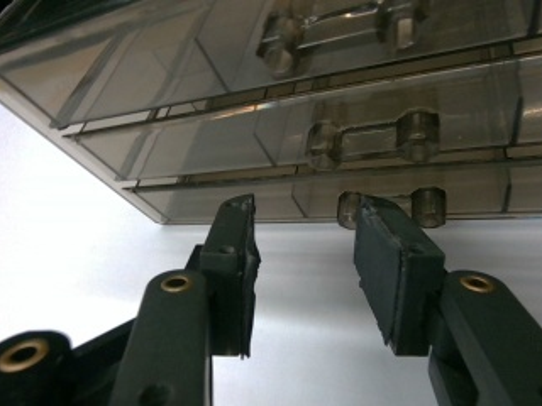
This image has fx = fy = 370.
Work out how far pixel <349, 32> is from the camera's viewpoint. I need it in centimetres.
7.3
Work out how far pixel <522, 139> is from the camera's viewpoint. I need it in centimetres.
9.4
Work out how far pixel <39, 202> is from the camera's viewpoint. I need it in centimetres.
25.2
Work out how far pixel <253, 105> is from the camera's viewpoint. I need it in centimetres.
10.5
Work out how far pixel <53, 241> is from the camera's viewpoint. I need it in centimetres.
22.2
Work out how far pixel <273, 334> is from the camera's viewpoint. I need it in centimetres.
13.7
